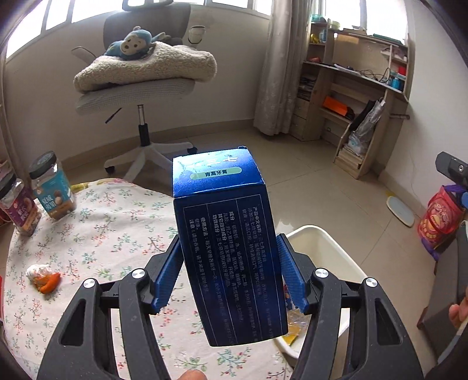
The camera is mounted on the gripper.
* **the blue toothpaste box measured width:** 2 inches
